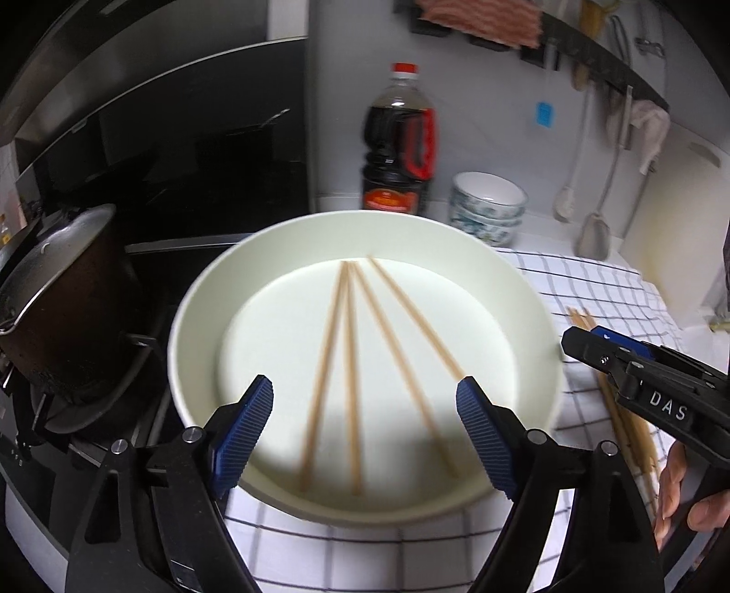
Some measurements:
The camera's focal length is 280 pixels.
Q: Guess how far the white round basin near <365, 219> is from the lens. I need it in centimeters. Answer in JSON.
A: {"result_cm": 29.9}
Q: Measure how far the white round basin near <365, 219> and the surface at <163, 224> are from each other. I need it in centimeters. Answer in JSON.
A: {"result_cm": 36.2}
Q: What's the depth of the surface at <491, 528> in this frame? I need it in centimeters. Answer in JSON.
A: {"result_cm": 13.7}
Q: What depth would a depth sensor at the camera report for the surface at <320, 270>? I need it in centimeters. Answer in JSON.
A: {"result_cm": 30.4}
Q: How far is the surface at <544, 209> away from the surface at <219, 365>? I need it in centimeters. Answer in JSON.
A: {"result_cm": 58.6}
Q: What distance separates the surface at <491, 528> from the surface at <315, 159>? I need it in centimeters. Answer in JSON.
A: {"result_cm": 47.4}
Q: What depth does the camera see the surface at <469, 156> at? I need it in centimeters. Answer in JSON.
A: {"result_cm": 39.7}
Q: Please determine whether the surface at <544, 209> is closer to the camera than the surface at <219, 365>. Answer in JSON.
A: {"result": false}
